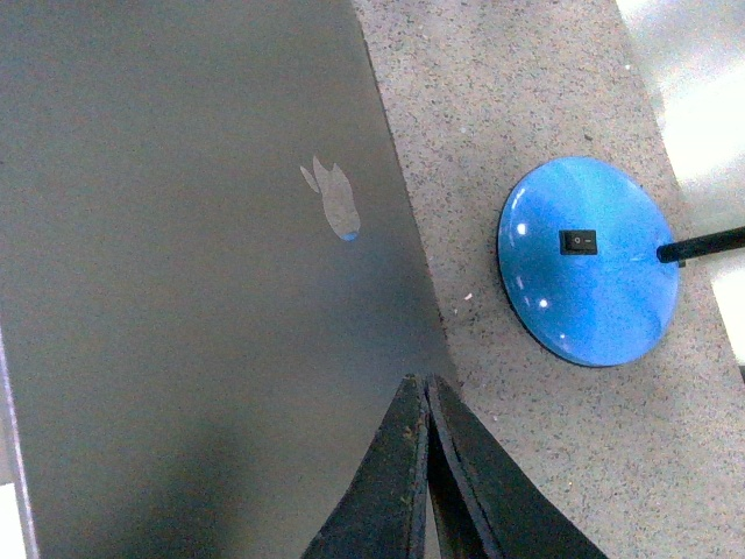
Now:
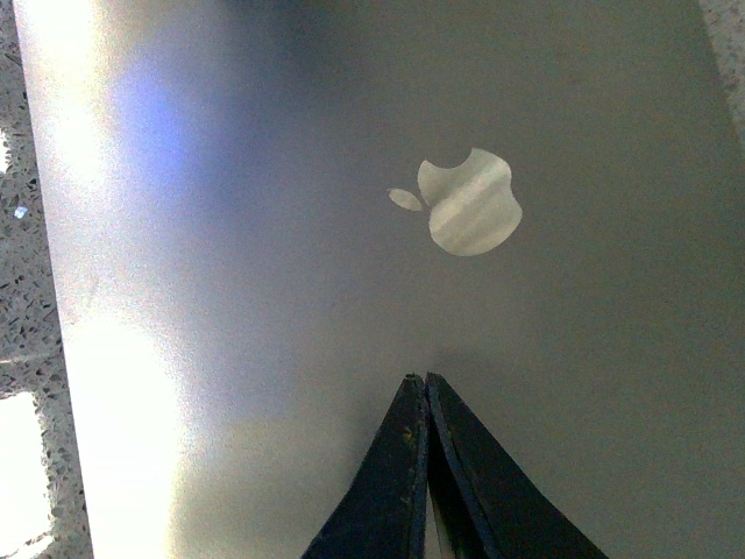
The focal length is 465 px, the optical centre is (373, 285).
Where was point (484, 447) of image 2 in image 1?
on the gripper
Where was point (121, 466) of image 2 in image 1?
out of view
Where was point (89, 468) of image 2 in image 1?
out of view
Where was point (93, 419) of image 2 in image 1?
out of view
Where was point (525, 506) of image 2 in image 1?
on the gripper
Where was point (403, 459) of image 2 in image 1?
on the gripper
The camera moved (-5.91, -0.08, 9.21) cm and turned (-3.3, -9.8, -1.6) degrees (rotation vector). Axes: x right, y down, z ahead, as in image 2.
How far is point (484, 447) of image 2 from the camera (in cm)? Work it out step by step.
Match in image 1: it moves with the camera, so can't triangulate
Estimated depth: about 7.5 cm
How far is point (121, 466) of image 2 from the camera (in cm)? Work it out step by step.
Match in image 1: out of view, so can't triangulate
Estimated depth: about 10.0 cm
